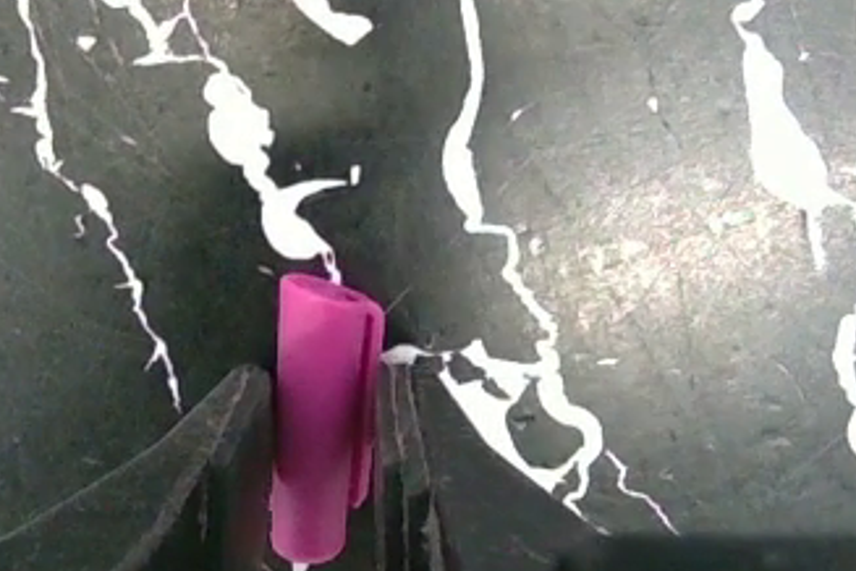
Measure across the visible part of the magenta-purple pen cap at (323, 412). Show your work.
Actual span ≈ 4.2 cm
Endpoints: (312, 560), (333, 283)
Span in pixels = √((333 - 312)² + (560 - 283)²) = 278 px
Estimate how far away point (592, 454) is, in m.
0.155
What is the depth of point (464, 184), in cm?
14.4
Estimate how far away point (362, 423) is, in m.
0.149
